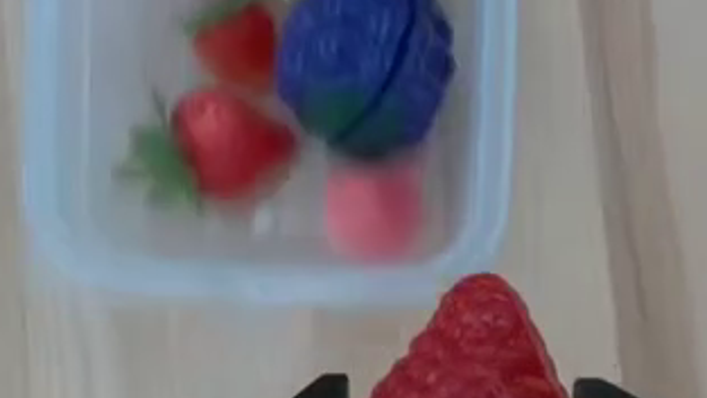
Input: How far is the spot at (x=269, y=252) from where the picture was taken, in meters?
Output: 0.234 m
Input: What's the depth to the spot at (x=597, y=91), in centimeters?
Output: 22.9 cm
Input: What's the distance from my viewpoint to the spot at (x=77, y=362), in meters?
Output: 0.236 m
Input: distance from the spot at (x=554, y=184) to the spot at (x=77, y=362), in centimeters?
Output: 16.2 cm
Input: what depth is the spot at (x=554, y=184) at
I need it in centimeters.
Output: 22.6 cm
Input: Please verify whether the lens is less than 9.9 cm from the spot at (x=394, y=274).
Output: no
